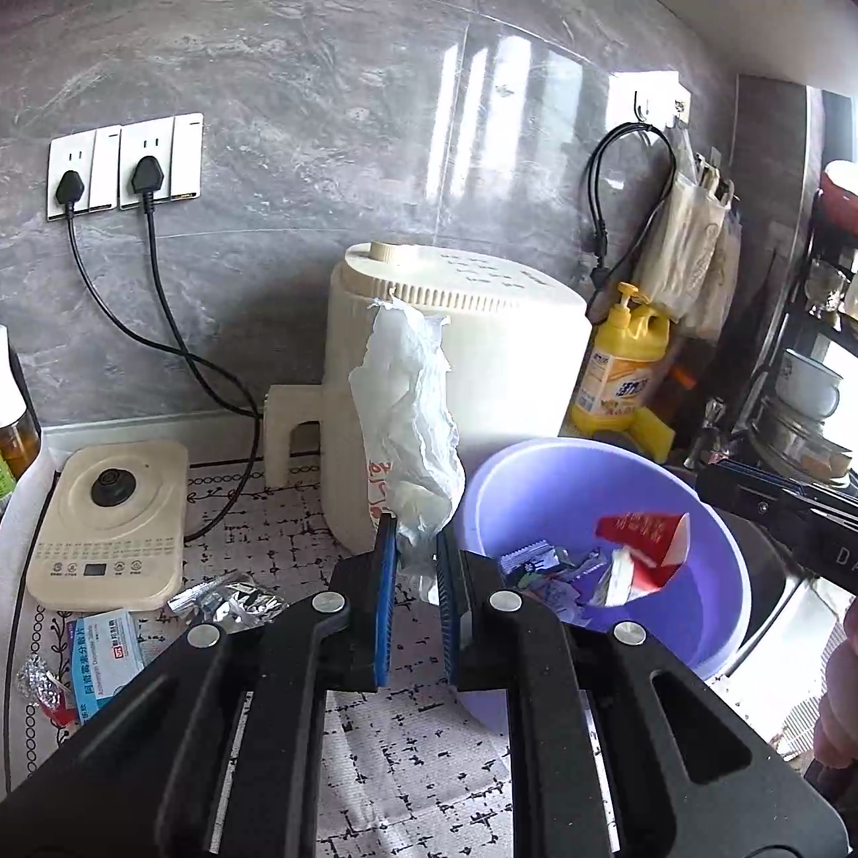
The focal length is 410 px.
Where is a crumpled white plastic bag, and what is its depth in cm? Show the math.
Location: (410, 423)
Opposite edges: (392, 301), (423, 577)
Apparent span = √((423 - 392)² + (577 - 301)²) = 278 px
True span ≈ 8.3 cm
Distance = focal length × true span / apparent span = 410 × 8.3 / 278 = 12.2 cm
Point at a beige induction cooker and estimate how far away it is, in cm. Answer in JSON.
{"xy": [113, 522], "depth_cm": 30.9}
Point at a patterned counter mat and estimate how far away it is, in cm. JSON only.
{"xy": [413, 759], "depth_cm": 21.3}
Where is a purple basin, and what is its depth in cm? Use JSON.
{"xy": [703, 581], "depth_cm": 21.1}
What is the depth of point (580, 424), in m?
0.608
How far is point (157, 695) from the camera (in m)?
0.046
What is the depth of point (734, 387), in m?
0.552
